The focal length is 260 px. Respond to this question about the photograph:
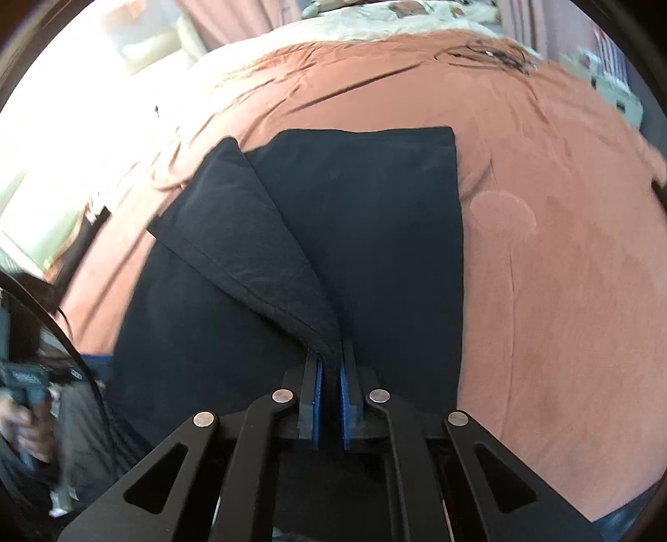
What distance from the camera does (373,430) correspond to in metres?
0.071

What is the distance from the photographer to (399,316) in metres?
0.167

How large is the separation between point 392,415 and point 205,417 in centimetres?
6.0

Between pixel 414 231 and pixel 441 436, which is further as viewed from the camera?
pixel 414 231

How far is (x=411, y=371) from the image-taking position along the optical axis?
0.149m

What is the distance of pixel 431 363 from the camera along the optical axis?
151 millimetres

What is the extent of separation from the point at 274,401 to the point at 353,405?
1.05 inches

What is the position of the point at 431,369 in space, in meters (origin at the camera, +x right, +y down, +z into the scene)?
(0.062, 0.057, 0.149)

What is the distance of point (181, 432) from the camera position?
0.060 meters

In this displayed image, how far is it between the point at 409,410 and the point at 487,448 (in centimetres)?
2.9

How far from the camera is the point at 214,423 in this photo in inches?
2.66

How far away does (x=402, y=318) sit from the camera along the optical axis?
16.6 cm

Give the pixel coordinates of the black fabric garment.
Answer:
[354,233]

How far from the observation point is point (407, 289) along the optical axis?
174mm

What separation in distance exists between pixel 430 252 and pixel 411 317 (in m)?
0.054

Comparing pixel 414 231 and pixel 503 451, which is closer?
pixel 503 451

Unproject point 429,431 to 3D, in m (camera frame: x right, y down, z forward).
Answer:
(0.031, 0.049, 0.069)
